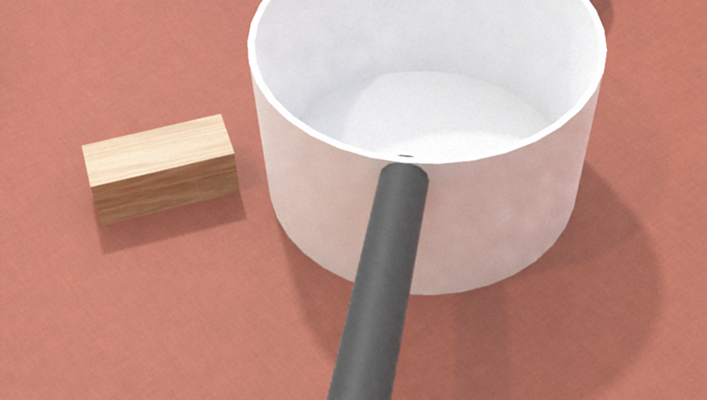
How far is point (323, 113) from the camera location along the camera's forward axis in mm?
639

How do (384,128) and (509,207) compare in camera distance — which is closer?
(509,207)

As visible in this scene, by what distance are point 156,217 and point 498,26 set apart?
21.3 centimetres

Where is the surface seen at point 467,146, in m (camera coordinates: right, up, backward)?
(0.062, 0.029, -0.619)

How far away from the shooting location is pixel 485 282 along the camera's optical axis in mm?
556

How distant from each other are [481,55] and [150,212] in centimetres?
20.5

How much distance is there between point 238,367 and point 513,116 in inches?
8.53

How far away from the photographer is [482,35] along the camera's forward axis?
24.89 inches

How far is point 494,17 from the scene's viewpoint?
24.38 inches

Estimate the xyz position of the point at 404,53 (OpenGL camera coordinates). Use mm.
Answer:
(29, 84, -652)

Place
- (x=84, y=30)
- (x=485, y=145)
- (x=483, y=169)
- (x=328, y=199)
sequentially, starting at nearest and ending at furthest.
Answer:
(x=483, y=169) < (x=328, y=199) < (x=485, y=145) < (x=84, y=30)

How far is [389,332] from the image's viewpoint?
40.4 centimetres

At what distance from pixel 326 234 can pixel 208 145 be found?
0.288ft

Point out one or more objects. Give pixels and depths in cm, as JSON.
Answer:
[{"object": "pot", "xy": [427, 109], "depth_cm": 63.9}]

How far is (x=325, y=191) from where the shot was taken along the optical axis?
0.520 m

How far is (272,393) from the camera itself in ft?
1.703

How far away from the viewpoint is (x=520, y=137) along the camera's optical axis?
62.2 cm

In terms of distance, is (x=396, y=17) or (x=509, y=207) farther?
(x=396, y=17)
